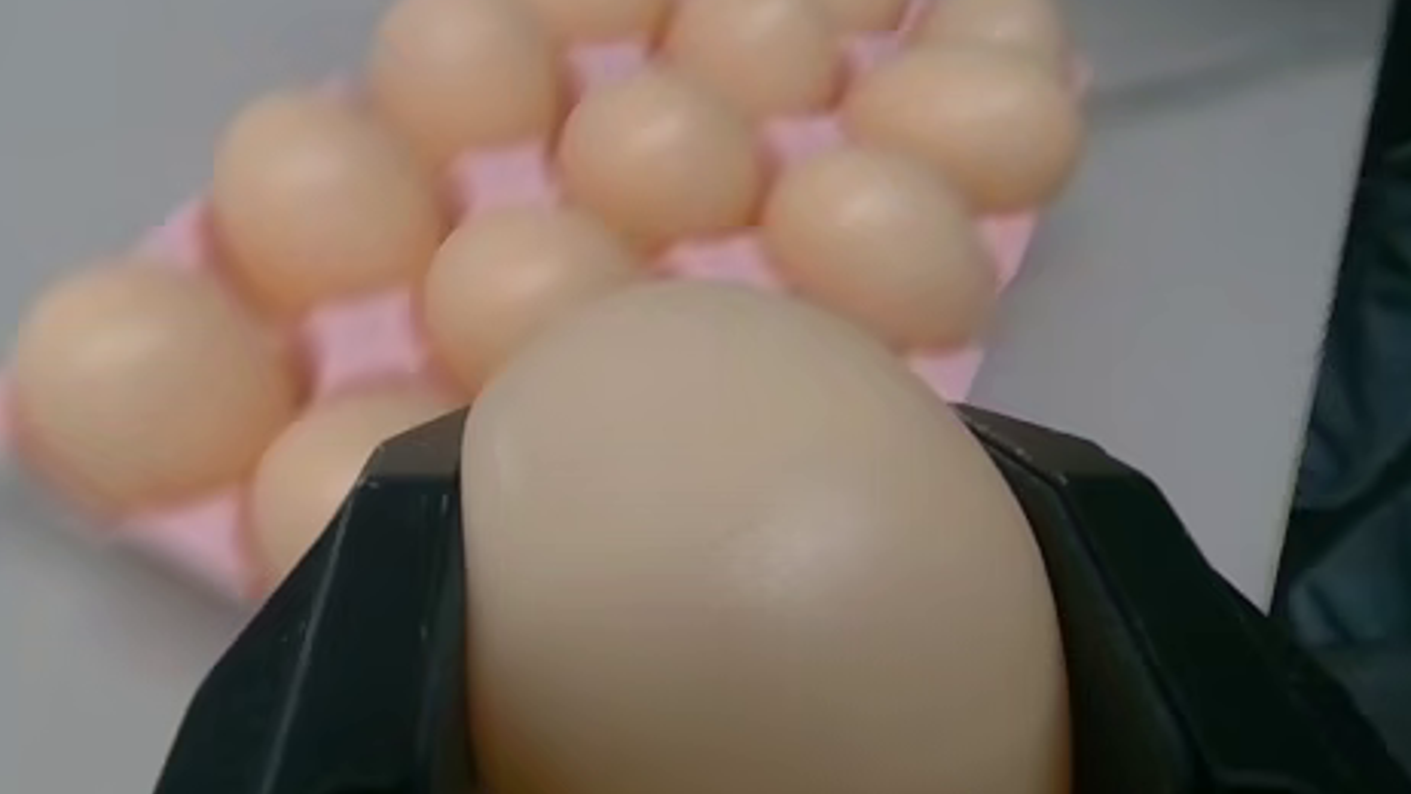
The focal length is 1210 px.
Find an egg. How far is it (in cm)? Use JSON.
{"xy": [154, 389], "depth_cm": 16.8}
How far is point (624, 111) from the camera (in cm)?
21.4
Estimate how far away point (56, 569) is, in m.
0.191
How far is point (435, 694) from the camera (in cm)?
6.3
